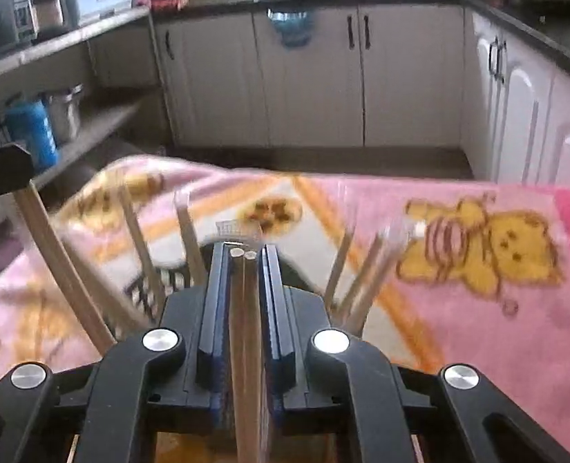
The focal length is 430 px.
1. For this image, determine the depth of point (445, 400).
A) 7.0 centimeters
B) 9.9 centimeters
A
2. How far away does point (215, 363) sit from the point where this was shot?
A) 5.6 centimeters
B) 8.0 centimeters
B
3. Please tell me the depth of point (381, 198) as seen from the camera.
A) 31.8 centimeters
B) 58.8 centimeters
B
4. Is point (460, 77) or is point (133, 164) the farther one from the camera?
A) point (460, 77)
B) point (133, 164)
A
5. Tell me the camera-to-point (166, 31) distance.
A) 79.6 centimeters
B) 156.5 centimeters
B
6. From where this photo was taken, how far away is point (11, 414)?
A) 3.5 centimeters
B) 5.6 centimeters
B
